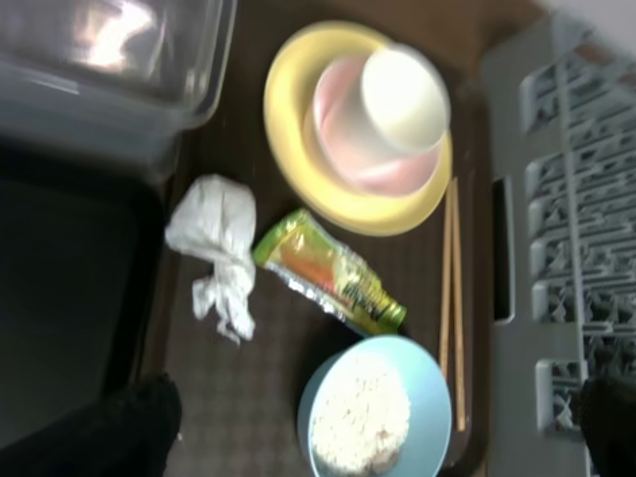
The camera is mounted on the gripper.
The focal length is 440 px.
Would the white tissue have to move rightward in the image to sit directly above or below the cup?
A) yes
B) no
A
For someone facing the lens head-on, which arm, left or right, would have to reach across their body to touch the white tissue?
A) left
B) right
A
